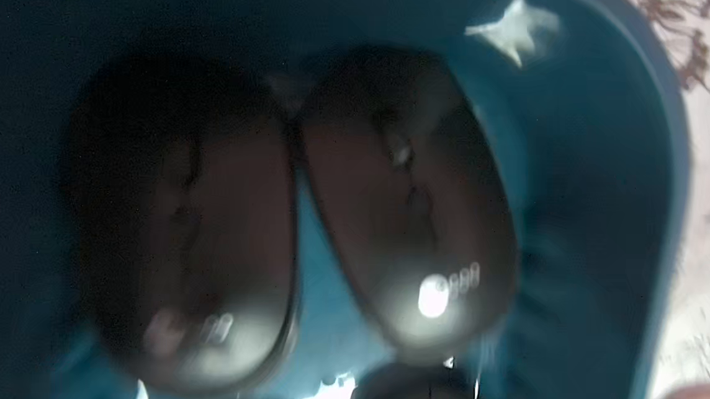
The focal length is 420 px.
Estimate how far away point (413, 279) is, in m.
0.128
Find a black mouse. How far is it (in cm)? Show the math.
Location: (404, 182)
Endpoints: (352, 52), (469, 340)
Span in pixels = sqrt((469 - 352)^2 + (340 - 52)^2) = 311 px
Actual span: about 9.0 cm
Distance from the camera = focal length * actual span / span in pixels = 420 * 9.0 / 311 = 12.2 cm
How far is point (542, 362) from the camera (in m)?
0.154
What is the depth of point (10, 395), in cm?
9.5
